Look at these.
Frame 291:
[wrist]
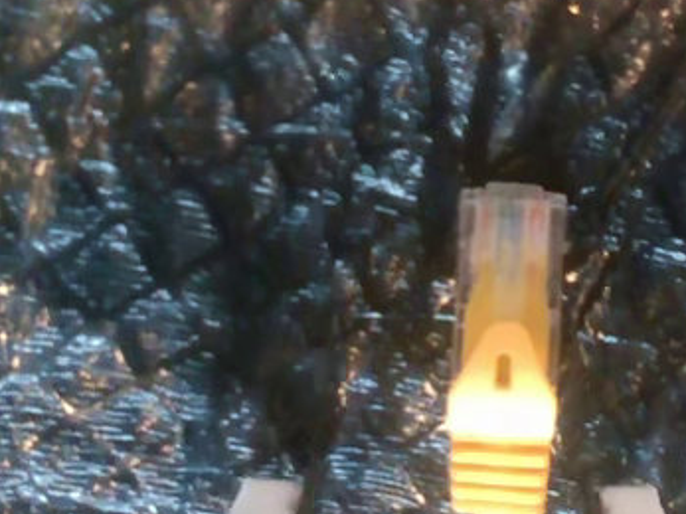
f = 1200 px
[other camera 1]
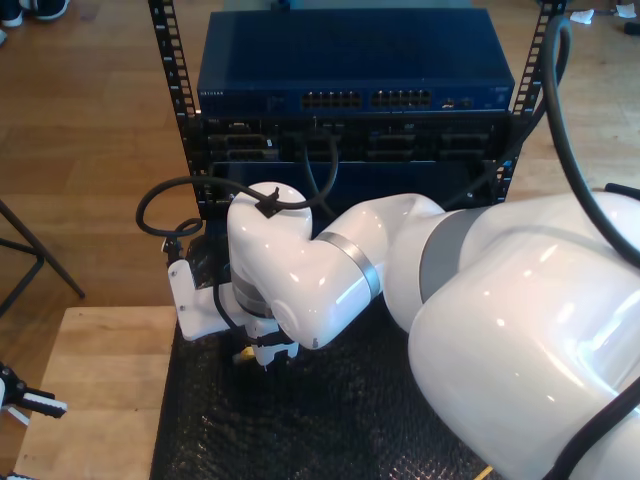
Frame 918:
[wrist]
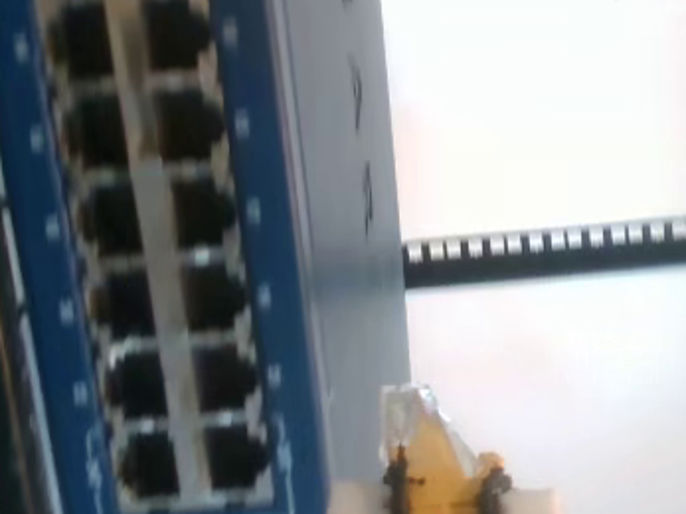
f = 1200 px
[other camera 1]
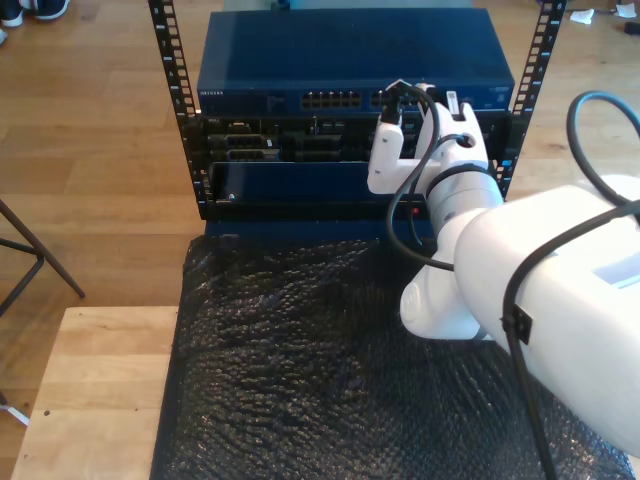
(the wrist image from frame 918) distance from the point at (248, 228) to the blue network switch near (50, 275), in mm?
31 mm.
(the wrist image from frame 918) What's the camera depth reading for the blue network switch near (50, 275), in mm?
189 mm.
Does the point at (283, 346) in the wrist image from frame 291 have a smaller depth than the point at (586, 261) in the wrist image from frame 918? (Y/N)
Y.
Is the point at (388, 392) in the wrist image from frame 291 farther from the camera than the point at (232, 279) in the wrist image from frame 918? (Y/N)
N.
